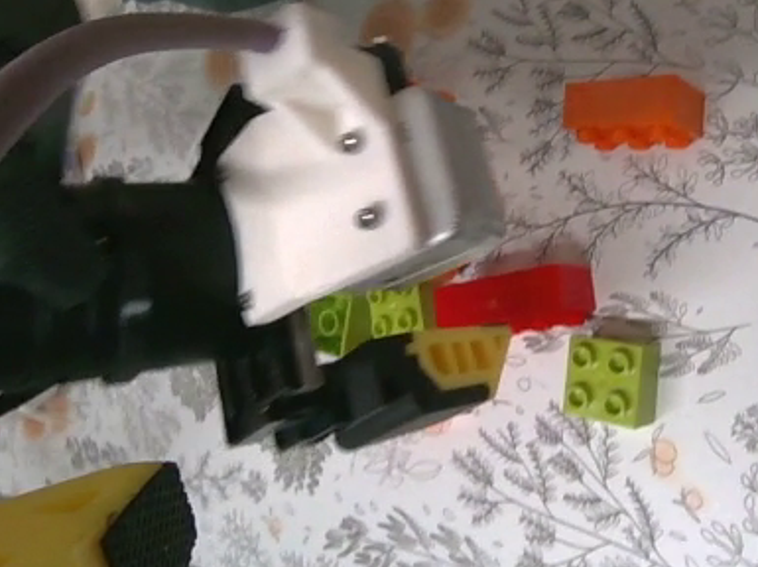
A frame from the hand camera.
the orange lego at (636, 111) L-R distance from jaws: right by 6.3 centimeters
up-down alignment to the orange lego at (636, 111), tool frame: down by 2.2 centimeters
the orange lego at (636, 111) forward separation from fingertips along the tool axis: 21.2 centimeters
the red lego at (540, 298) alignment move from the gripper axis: right by 2.7 centimeters, down by 9.5 centimeters
